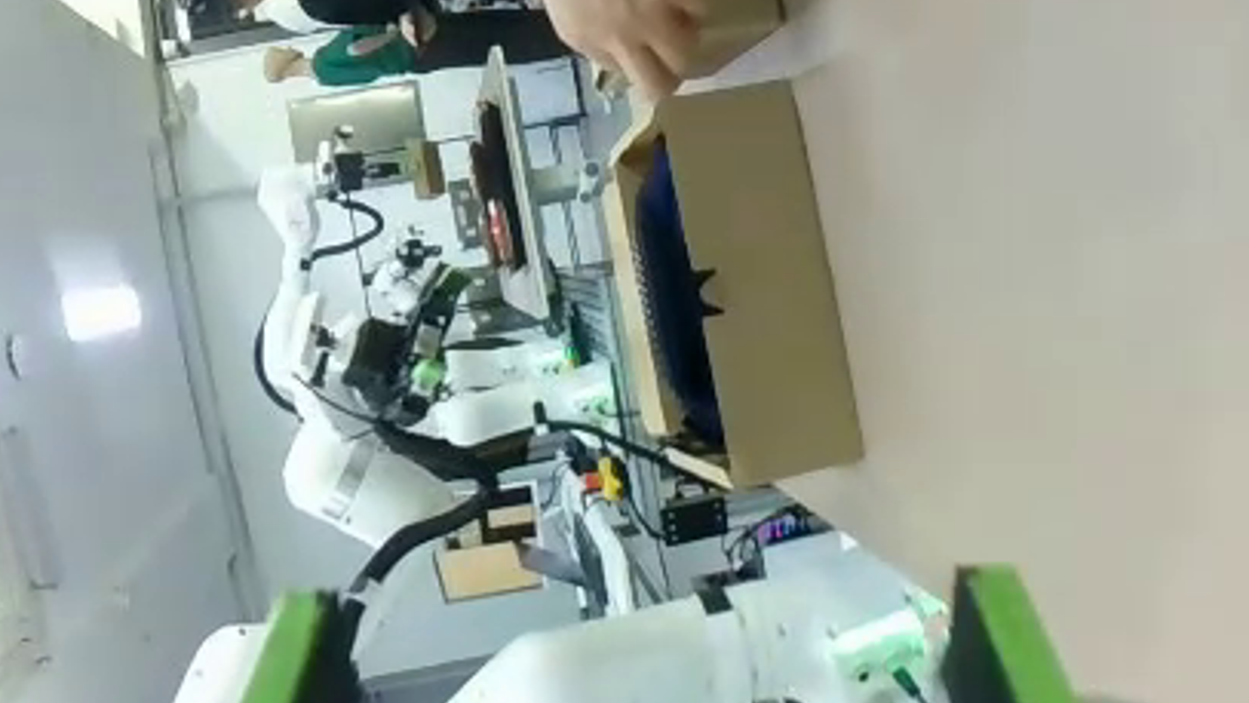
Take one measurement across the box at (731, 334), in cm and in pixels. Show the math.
True size ≈ 23.4 cm
Edges: (689, 97), (758, 484)
Size in pixels = √((758 − 689)² + (484 − 97)²) = 393 px
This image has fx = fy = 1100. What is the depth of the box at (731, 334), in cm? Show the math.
Distance from the camera = focal length × true size / size in pixels = 1100 × 23.4 / 393 = 65.5 cm
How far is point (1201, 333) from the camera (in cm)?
32.6
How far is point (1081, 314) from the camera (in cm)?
39.9
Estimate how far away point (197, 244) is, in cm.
607.4
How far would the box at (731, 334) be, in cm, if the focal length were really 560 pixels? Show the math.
Distance from the camera = focal length × true size / size in pixels = 560 × 23.4 / 393 = 33.3 cm
